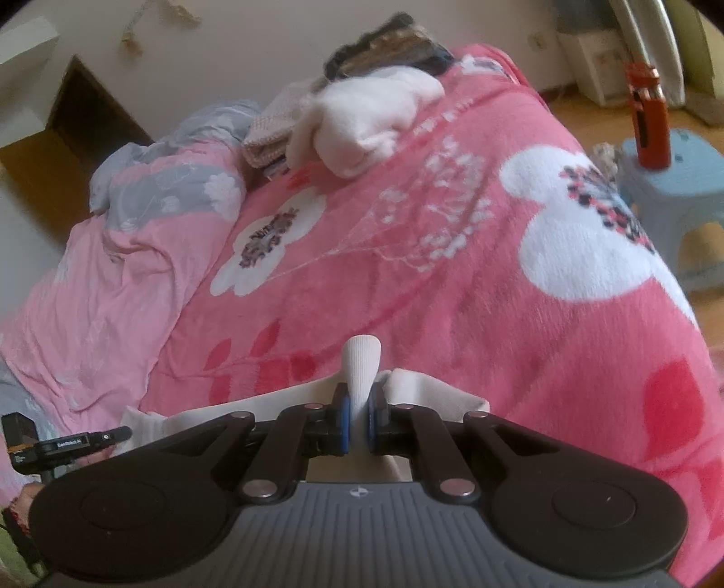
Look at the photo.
Need to know how much deeper the surface at [521, 252] is than the surface at [603, 300]. Roughly is fine.
Answer: About 53 mm.
Tell me the distance from the camera to the surface at [417, 312]. Roughly is fine.
Answer: About 235 mm.
Let me know the depth of the surface at [142, 114]. Roughly is fine.
Answer: About 1560 mm.
Say the depth of the surface at [485, 364]. Roughly is fine.
Answer: About 178 mm.
For this image, determine the depth of the surface at [128, 248]. Roughly is fine.
Answer: About 589 mm.
Estimate the distance between the camera and the surface at [276, 444]. Roughly is fine.
Answer: About 74 mm.
